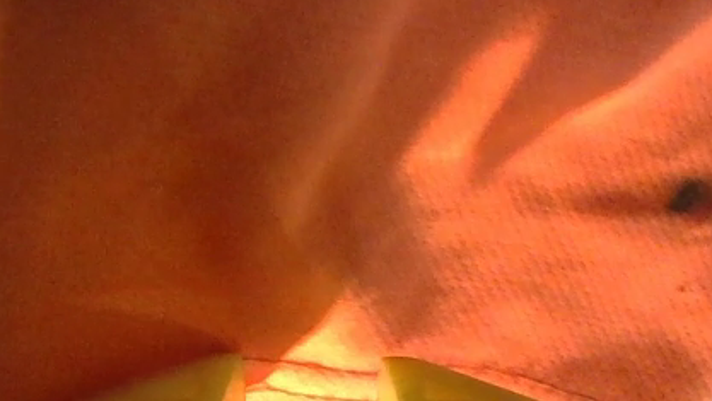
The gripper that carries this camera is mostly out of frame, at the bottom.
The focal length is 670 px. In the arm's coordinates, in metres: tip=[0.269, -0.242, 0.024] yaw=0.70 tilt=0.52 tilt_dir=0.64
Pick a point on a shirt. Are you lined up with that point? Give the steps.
Shirt: at (352, 46)
Going straight down, the gripper lands at: (280, 350)
Gap right in the image ~ 0.011 m
Gap up in the image ~ 0.046 m
Image right, in the arm's axes = (cos(yaw), sin(yaw)) = (cos(0.70), sin(0.70)) = (0.765, 0.644)
Image up, in the arm's axes = (-sin(yaw), cos(yaw)) = (-0.644, 0.765)
Move = gap right * image right + gap up * image up = 0.011 * (0.765, 0.644) + 0.046 * (-0.644, 0.765) = (-0.021, 0.042) m
Goal = tip + move = (0.269, -0.242) + (-0.021, 0.042) = (0.248, -0.200) m
Distance to move = sqrt((-0.021)**2 + 0.042**2) = 0.047 m
Lined up (within 0.02 m)? 0.047 >= 0.02, so no
